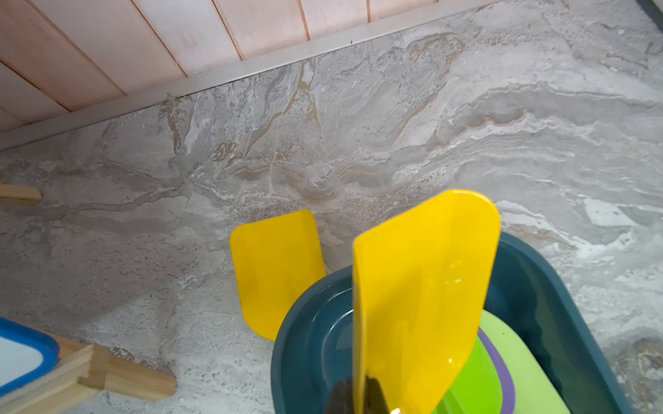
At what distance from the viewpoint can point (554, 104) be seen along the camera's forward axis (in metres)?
0.250

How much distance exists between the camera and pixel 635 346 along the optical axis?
18.7 cm

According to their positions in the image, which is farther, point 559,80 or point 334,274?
point 559,80

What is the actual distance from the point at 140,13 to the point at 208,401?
293 millimetres

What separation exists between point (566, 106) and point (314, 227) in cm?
23.2

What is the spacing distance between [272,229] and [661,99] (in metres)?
0.333

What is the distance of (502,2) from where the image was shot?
0.295m

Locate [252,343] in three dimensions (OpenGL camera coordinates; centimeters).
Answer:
(-5.7, -9.5, -22.9)

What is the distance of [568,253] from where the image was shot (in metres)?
0.211

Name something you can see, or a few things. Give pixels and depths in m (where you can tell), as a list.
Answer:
- green shovels (471,388): 0.167 m
- shovel (423,288)
- box (542,298): 0.164 m

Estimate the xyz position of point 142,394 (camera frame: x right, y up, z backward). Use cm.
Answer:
(-12.3, -11.6, -20.8)

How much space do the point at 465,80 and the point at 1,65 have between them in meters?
0.397

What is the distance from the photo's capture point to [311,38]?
0.320 meters

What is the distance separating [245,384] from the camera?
221mm

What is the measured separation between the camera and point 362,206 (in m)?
0.249

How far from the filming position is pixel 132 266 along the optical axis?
0.869ft

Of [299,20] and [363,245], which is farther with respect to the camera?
[299,20]

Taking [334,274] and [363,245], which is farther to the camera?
[334,274]
